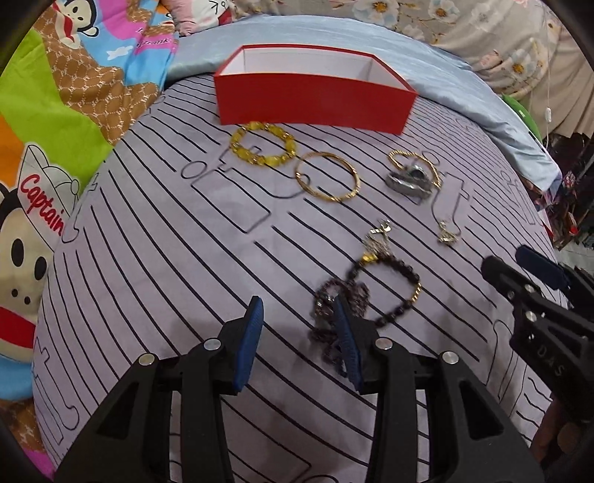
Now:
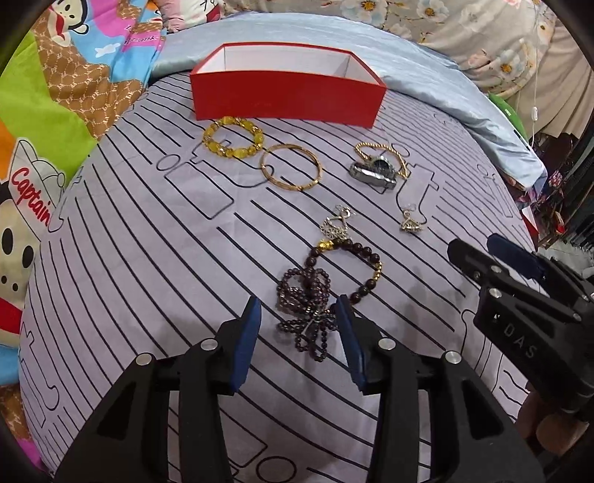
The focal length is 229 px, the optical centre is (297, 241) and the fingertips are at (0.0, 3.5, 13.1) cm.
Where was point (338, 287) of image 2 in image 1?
[381, 302]
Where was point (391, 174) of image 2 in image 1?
[426, 184]
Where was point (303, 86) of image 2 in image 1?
[331, 90]
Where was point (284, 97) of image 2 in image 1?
[312, 102]
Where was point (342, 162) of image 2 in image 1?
[378, 172]
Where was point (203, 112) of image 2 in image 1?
[227, 116]
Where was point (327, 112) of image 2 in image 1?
[357, 118]
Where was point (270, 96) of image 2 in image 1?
[300, 101]
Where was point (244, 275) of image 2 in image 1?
[286, 292]
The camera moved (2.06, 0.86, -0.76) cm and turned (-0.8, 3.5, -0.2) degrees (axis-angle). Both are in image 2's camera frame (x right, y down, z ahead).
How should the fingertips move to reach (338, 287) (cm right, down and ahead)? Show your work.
Same point in image 1: (381, 302)
Lens distortion: too large to triangulate
Depth by eye ≈ 15.8 cm
Right of the camera = (x - centre x) * depth / focal length = (338 - 297) * 15.8 / 229 = 2.8 cm
Down from the camera = (y - centre y) * depth / focal length = (287 - 241) * 15.8 / 229 = 3.2 cm
Offset = (right, down, depth) - fingertips = (2.8, 3.2, 15.8) - (0.0, 3.5, 13.1) = (2.8, -0.3, 2.7) cm
Between the fingers? no
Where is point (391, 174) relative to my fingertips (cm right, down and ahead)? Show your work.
Same point in image 1: (426, 184)
Lens distortion: too large to triangulate
Depth by eye ≈ 20.4 cm
Right of the camera ≈ 9.2 cm
Down from the camera ≈ -6.5 cm
Offset = (right, down, depth) - fingertips = (9.2, -6.5, 20.4) - (0.0, 3.5, 13.1) = (9.2, -10.0, 7.3) cm
Between the fingers? no
